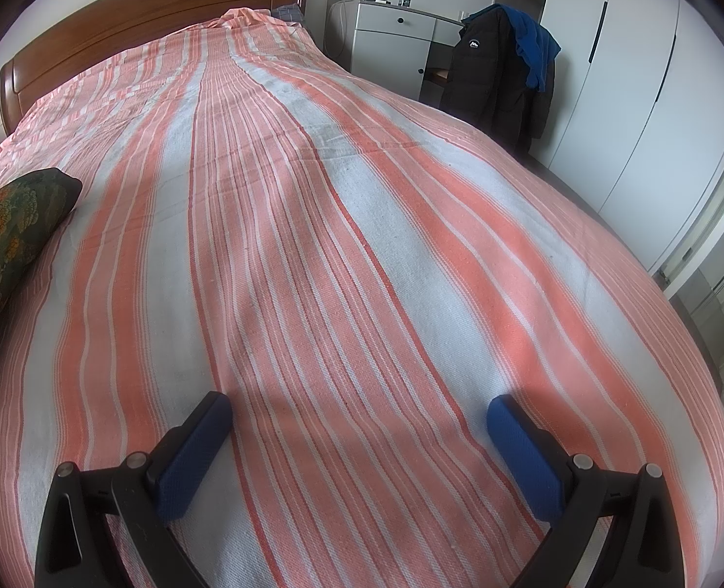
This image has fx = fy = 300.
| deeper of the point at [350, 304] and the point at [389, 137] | The point at [389, 137]. |
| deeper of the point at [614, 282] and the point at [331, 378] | The point at [614, 282]. |
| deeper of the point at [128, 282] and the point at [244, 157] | The point at [244, 157]. |
